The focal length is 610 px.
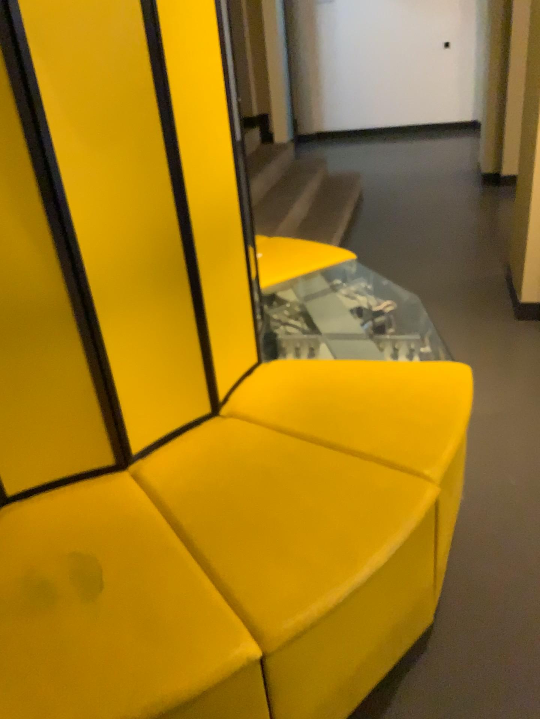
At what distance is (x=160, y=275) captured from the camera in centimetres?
135

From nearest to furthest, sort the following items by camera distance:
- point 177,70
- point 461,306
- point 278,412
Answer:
1. point 177,70
2. point 278,412
3. point 461,306

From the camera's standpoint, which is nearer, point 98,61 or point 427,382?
point 98,61

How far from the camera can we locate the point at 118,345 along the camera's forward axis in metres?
1.33

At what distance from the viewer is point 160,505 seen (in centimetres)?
126

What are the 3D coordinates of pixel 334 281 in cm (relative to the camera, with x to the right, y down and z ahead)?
(26, -28, 244)

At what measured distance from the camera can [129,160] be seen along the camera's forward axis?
123 cm

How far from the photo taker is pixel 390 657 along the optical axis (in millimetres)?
1349

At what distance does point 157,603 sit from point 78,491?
393mm

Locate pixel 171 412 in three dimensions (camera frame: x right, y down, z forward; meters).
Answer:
(-0.24, 0.15, 1.48)

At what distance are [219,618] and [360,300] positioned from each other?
1.49 meters

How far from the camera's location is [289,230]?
13.1 ft

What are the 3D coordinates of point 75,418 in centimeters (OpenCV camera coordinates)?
(-42, 15, 134)

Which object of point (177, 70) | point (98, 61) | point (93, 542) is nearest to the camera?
point (98, 61)

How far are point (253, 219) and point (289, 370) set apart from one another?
90.1 inches

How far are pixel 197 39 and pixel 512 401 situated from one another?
1.74 metres

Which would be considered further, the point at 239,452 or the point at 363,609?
the point at 239,452

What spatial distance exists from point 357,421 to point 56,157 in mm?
872

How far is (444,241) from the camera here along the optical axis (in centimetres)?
405

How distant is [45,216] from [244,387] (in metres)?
0.72

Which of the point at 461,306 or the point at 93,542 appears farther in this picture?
the point at 461,306

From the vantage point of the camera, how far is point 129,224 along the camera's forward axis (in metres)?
1.27

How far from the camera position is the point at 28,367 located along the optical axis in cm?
124
